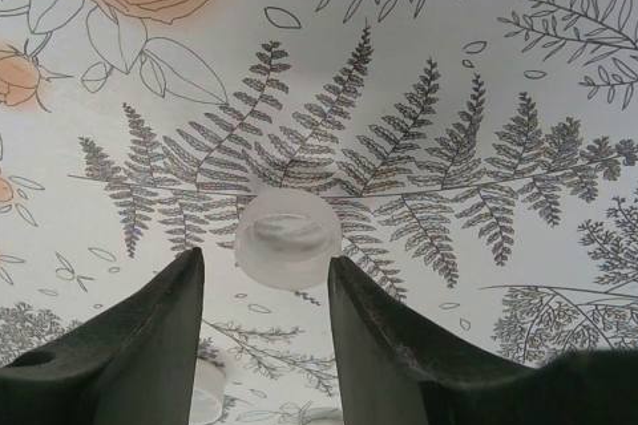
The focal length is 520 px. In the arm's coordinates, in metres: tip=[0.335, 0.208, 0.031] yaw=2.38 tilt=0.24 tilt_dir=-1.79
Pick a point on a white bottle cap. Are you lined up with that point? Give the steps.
White bottle cap: at (290, 230)
Where the gripper would land: (272, 223)
Offset right in the image ≈ 0.006 m
Offset up in the image ≈ -0.004 m
Image right, in the arm's axes = (cos(yaw), sin(yaw)) = (cos(2.38), sin(2.38)) = (-0.724, 0.690)
Image up, in the arm's axes = (-sin(yaw), cos(yaw)) = (-0.690, -0.724)
Move = offset right · image right + offset up · image up = 0.006 · (-0.724, 0.690) + (-0.004) · (-0.690, -0.724) = (-0.002, 0.007) m
New position = tip + move = (0.335, 0.208) + (-0.002, 0.007) = (0.333, 0.215) m
Distance to move = √((-0.002)² + 0.007²) = 0.007 m
Lined up (within 0.02 m)? 0.007 < 0.02, so yes
